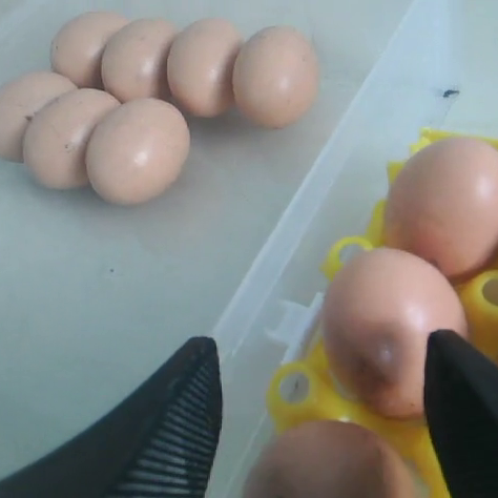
(1) tcp to the egg along the approach axis, how far
Reply in plain English.
Solution: Measured along the approach axis, the fingertips are short of the egg by 17 millimeters.
(2) Q: lateral offset of the egg from the end effector's fingertips. Reply in plain English.
Solution: The left/right displacement of the egg relative to the tool tip is 18 millimeters to the right.
